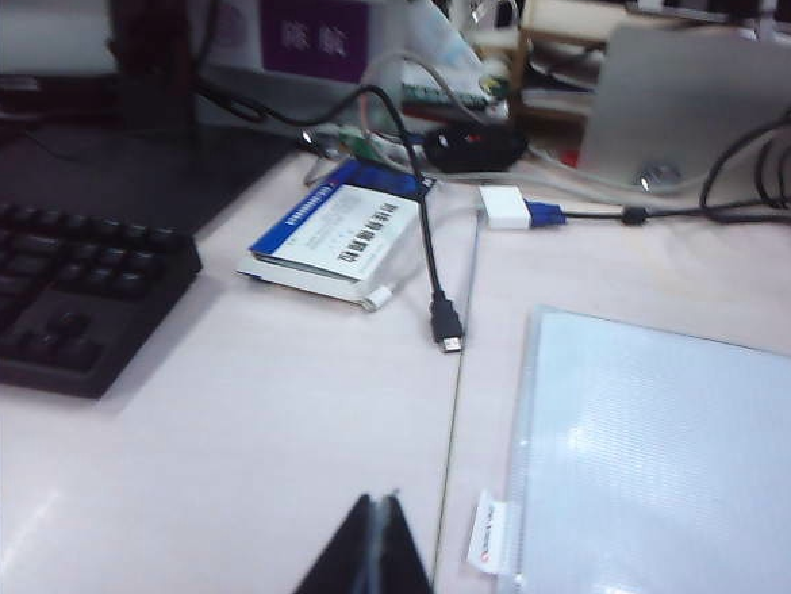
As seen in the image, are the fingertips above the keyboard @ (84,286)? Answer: No.
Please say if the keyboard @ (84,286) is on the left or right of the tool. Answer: Left.
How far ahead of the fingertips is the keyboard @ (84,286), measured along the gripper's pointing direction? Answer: 26.4 centimetres.
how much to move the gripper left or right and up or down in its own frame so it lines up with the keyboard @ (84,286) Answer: 21.3 centimetres to the left and 11.5 centimetres down.
